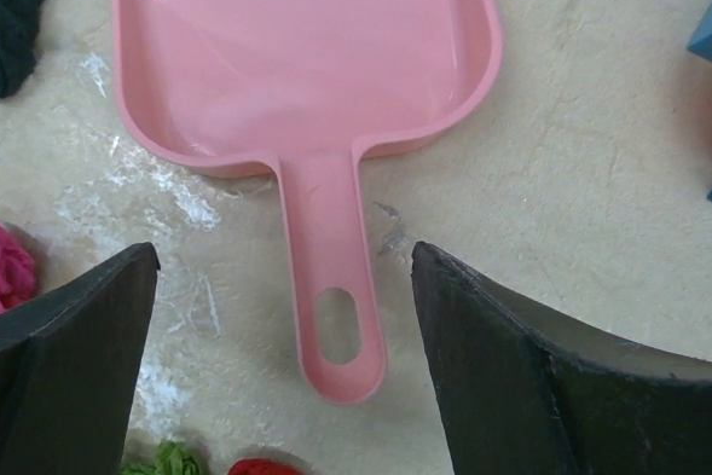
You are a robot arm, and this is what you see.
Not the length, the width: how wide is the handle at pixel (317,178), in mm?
24
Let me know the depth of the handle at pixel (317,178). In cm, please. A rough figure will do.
18
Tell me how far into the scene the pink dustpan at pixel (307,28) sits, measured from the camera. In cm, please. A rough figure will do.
21
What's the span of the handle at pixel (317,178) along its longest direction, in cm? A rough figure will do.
8
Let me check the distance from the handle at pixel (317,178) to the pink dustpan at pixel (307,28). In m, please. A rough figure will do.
0.07
